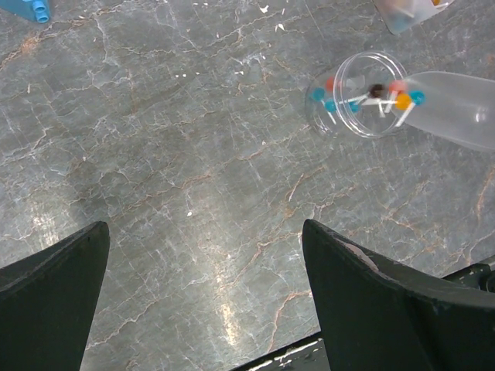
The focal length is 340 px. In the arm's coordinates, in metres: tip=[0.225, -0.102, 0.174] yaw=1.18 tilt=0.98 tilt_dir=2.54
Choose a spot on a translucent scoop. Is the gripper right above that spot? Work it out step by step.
Translucent scoop: pixel (475, 110)
Going straight down, the gripper lands at: (152, 219)
Error right in the image ≈ 0.271 m
Error up in the image ≈ 0.094 m
Image right, in the arm's axes = (cos(yaw), sin(yaw)) = (cos(1.18), sin(1.18)) = (0.381, 0.925)
Image up, in the arm's axes = (-sin(yaw), cos(yaw)) = (-0.925, 0.381)
Move = error right · image right + error up · image up = 0.271 · (0.381, 0.925) + 0.094 · (-0.925, 0.381) = (0.016, 0.286) m
New position = tip + move = (0.225, -0.102) + (0.016, 0.286) = (0.241, 0.184) m
Distance to move = √(0.016² + 0.286²) = 0.286 m
Lined up (within 0.02 m)? 0.286 ≥ 0.02, so no
